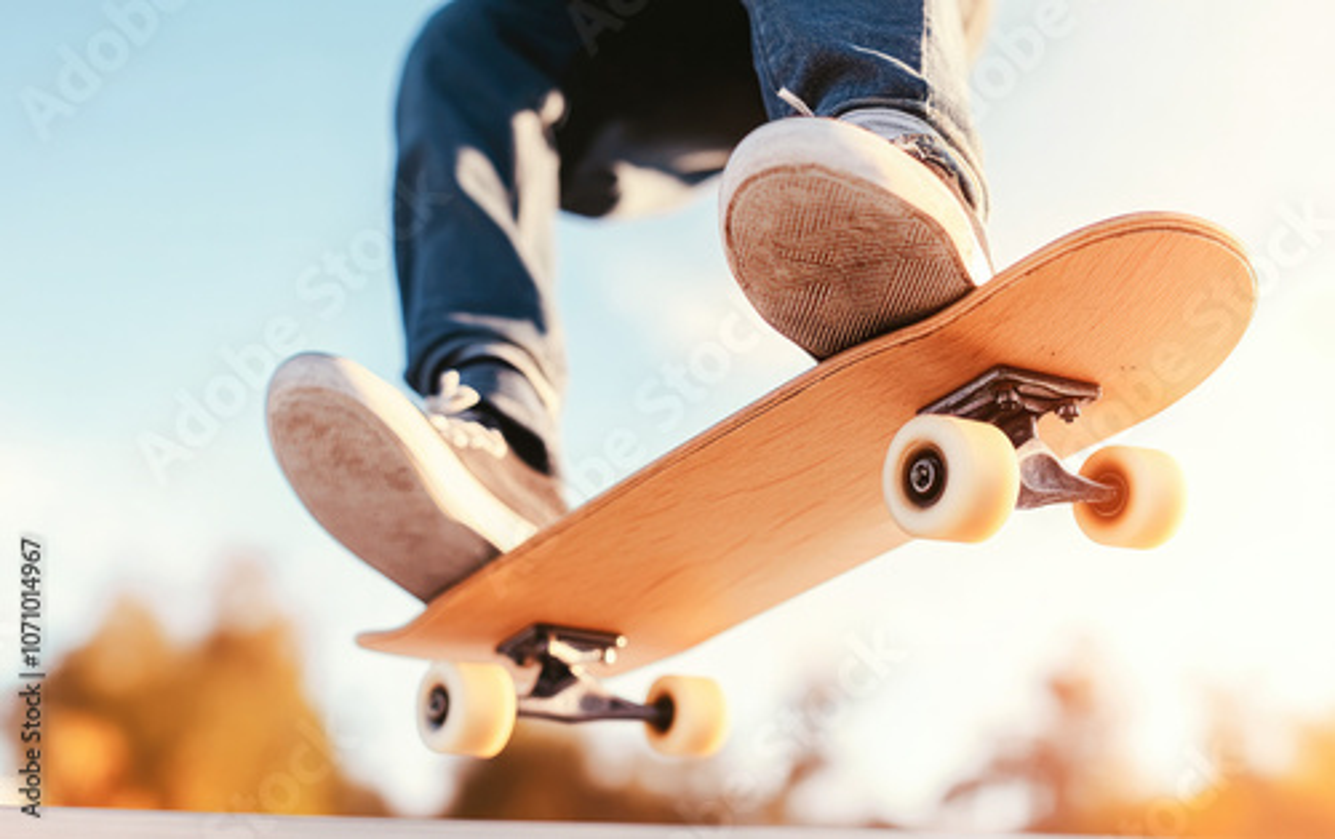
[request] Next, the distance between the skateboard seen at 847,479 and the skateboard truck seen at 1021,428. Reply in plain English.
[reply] I get 6.3 inches.
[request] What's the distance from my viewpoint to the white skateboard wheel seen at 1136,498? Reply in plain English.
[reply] Roughly 41.1 inches from the viewpoint.
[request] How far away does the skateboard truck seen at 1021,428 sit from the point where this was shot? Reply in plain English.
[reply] It's roughly 39.6 inches from the lens.
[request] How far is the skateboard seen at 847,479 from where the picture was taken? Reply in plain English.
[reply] The camera is 44.7 inches from the skateboard seen at 847,479.
